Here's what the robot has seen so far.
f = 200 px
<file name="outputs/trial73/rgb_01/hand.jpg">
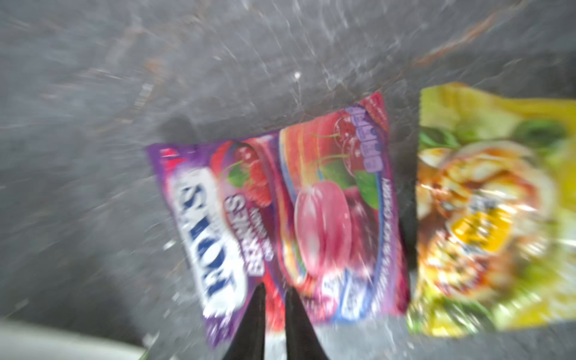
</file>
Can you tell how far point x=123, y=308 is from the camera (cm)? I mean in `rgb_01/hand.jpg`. around 16.1 centimeters
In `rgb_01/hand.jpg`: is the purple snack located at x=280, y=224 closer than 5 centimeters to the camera no
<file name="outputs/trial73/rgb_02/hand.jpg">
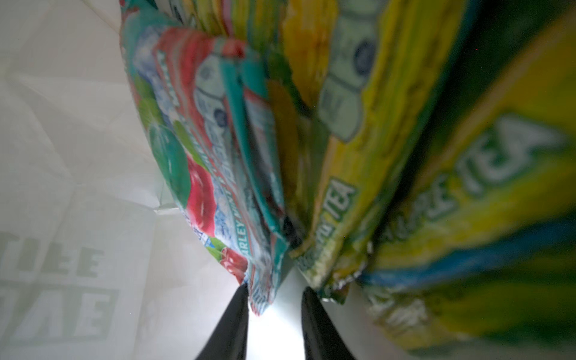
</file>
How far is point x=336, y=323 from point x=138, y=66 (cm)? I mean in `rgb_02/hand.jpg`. around 15.1 centimeters
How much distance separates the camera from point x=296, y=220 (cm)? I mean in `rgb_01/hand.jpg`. around 11.4 centimeters
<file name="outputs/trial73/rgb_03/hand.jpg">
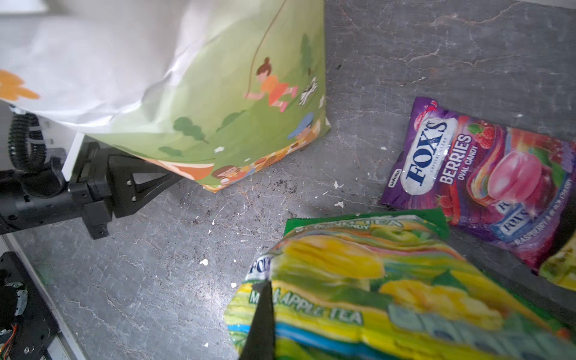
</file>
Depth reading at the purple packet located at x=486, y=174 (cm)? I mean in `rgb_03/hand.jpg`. around 20.3 centimeters
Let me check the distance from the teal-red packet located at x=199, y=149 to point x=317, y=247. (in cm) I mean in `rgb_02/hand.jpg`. around 5.6 centimeters
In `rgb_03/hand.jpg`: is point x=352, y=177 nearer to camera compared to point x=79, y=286 yes
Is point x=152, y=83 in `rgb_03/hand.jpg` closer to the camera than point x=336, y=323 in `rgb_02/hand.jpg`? yes
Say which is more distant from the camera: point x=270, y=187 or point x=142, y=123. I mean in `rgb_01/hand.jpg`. point x=142, y=123
